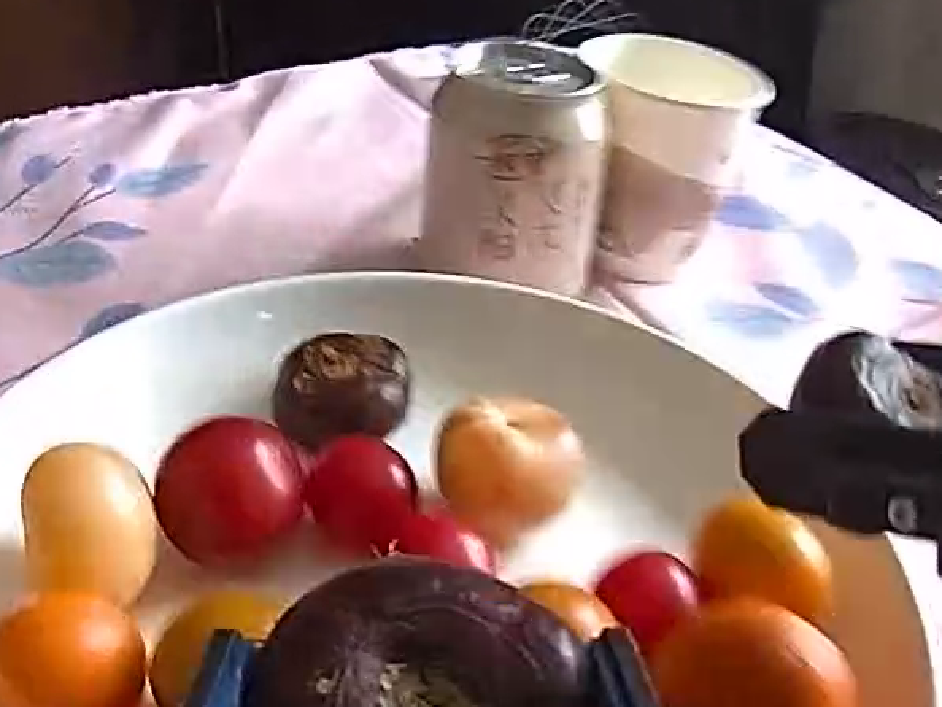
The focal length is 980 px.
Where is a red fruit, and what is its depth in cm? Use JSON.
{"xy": [364, 493], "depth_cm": 24.6}
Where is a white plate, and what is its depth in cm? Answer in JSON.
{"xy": [655, 413], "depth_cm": 29.1}
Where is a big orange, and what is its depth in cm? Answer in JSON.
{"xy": [744, 672], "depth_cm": 18.5}
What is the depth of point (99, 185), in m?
0.41
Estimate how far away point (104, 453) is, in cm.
22.7
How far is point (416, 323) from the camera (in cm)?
31.1
